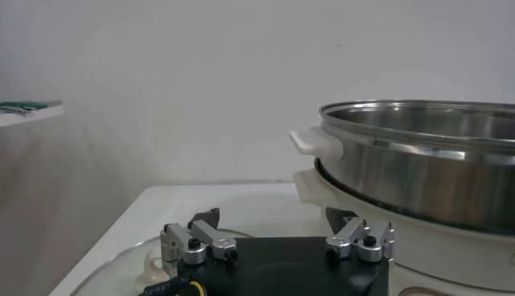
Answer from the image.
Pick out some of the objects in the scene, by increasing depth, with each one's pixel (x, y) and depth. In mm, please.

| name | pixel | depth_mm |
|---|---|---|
| stainless steel steamer pot | [451, 163] | 198 |
| white electric cooker base | [449, 261] | 218 |
| green object | [7, 107] | 417 |
| white shelf | [55, 108] | 490 |

